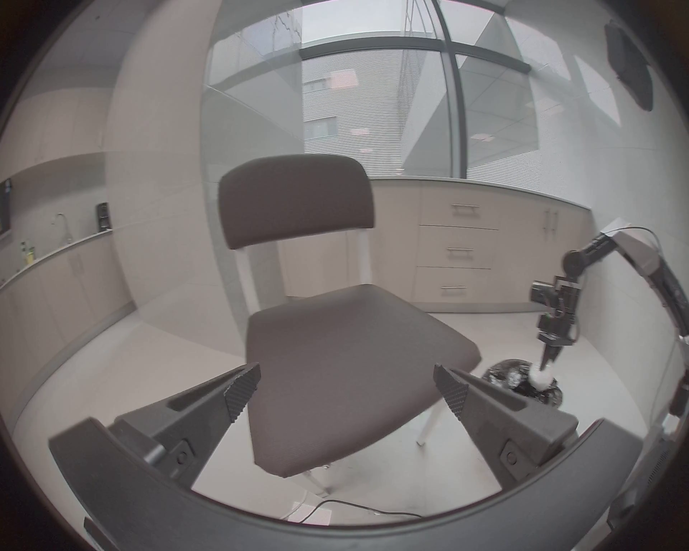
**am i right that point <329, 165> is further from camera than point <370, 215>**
No

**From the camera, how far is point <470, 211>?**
0.800 m

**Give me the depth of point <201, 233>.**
0.583 m

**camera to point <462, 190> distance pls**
0.771 m

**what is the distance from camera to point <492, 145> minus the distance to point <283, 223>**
0.556 m

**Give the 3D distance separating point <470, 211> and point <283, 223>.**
0.897 m

